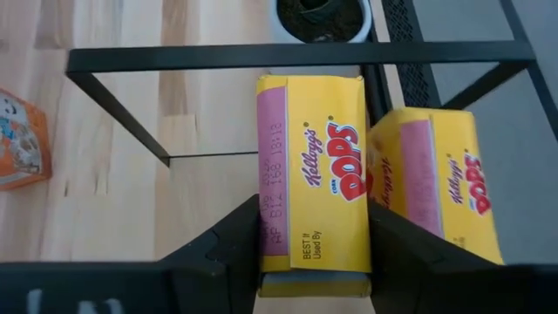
camera range to the yellow box at pixel (311, 178): 87 millimetres
camera-to-point at (318, 44) distance: 125 millimetres
the point at (278, 30) camera distance: 256 millimetres
lens-to-point at (234, 146) distance: 296 millimetres
nearest to cam (the point at (272, 194)|the point at (156, 87)): the point at (272, 194)
